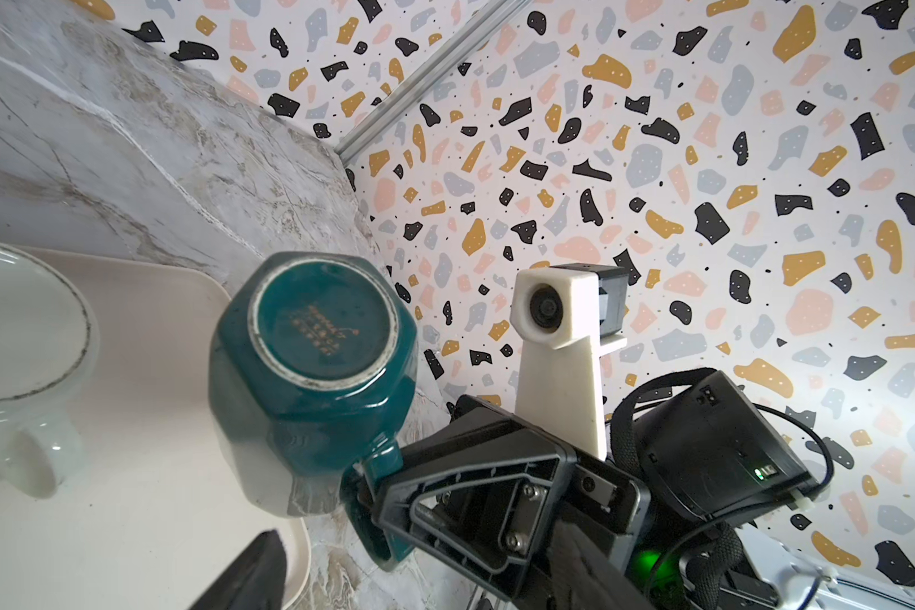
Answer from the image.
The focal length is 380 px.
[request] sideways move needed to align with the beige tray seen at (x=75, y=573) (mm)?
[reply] 188 to the left
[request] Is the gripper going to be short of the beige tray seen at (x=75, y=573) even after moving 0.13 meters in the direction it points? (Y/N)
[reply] N
